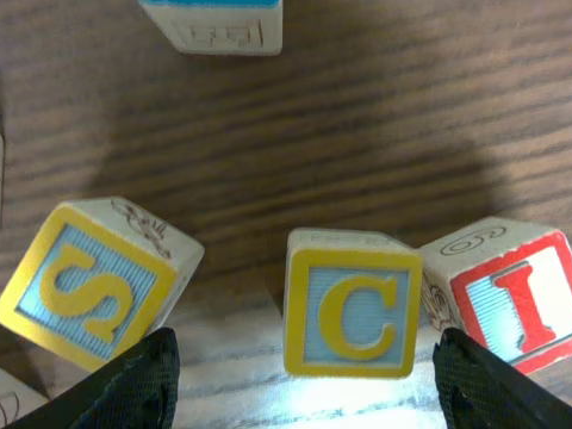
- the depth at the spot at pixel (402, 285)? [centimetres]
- Approx. 8.4 cm.
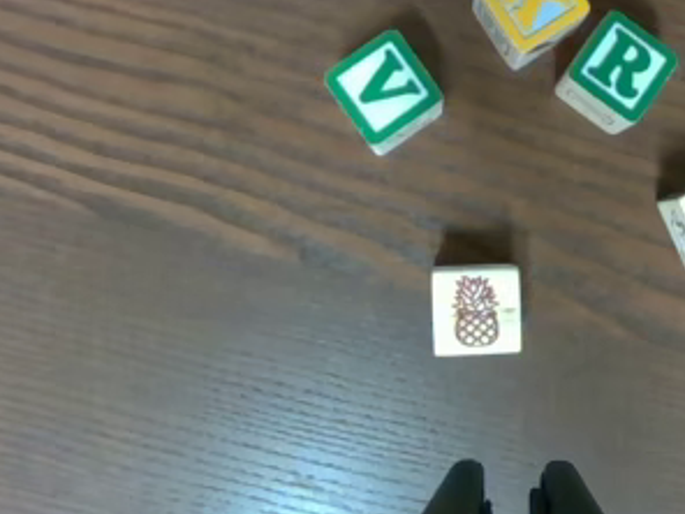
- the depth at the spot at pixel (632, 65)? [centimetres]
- Approx. 24.5 cm.
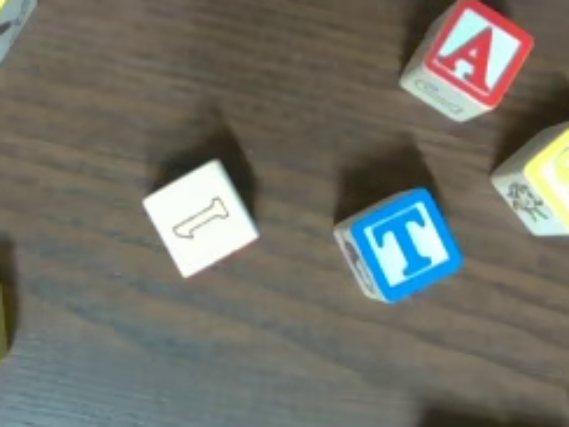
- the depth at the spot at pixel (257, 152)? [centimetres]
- Approx. 28.9 cm.
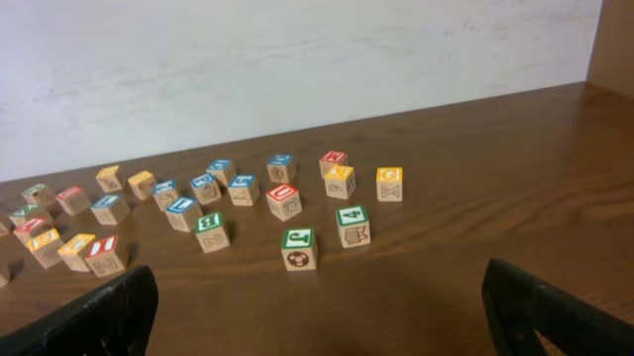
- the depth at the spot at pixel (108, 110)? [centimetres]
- Approx. 57.9 cm.
